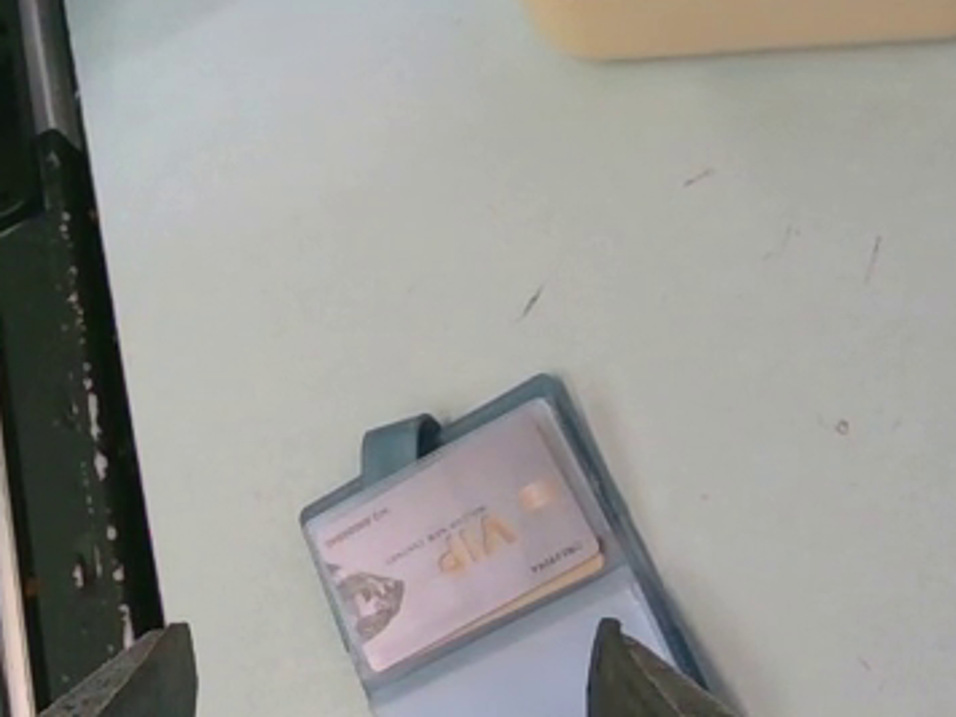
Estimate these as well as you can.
Test: the card near (449, 549) width greater than 11 cm?
1) No 2) Yes
=> 1
what depth is the card near (449, 549) at
1) 82.2 cm 2) 38.5 cm
=> 2
Quick question, how long is the card near (449, 549)?
1) 35.8 cm 2) 14.1 cm 3) 8.9 cm 4) 22.5 cm
=> 3
